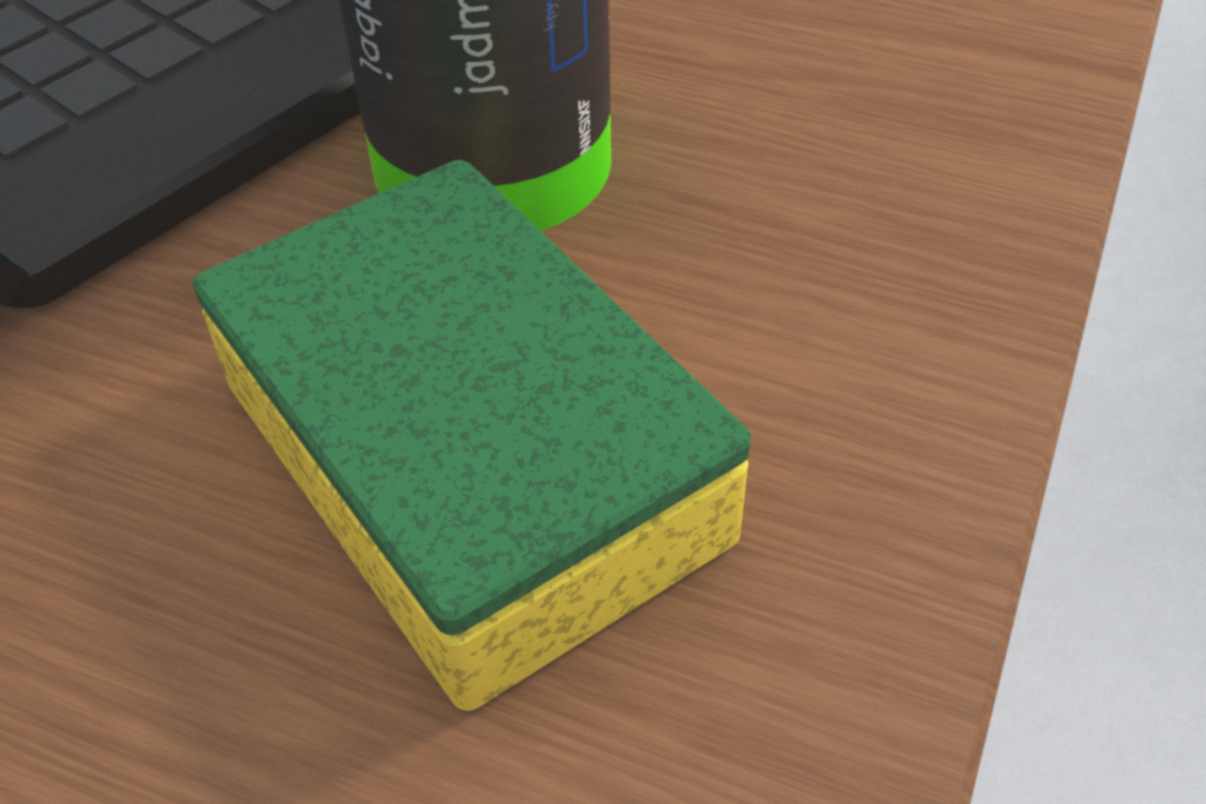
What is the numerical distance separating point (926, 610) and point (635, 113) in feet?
0.489

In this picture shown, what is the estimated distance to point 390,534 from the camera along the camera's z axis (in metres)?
0.190

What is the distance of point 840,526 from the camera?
8.93 inches

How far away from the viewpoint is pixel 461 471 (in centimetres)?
19.8

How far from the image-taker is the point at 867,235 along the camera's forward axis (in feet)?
0.912

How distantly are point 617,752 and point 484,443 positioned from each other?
0.174 feet

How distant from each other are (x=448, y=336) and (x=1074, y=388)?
1036mm

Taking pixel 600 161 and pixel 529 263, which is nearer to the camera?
pixel 529 263

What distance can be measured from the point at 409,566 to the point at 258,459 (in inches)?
2.57

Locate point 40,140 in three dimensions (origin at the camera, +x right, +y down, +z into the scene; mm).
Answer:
(-127, -59, 286)

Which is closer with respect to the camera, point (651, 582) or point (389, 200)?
point (651, 582)

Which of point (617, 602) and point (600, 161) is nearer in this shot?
point (617, 602)

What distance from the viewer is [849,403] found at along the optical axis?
0.246 metres

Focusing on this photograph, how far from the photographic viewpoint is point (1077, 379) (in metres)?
1.155

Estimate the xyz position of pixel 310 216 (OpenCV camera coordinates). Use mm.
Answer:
(-66, -42, 285)

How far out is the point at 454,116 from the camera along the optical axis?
254 millimetres

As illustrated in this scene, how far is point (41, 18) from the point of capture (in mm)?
319

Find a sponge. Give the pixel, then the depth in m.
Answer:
[476,424], 0.204 m
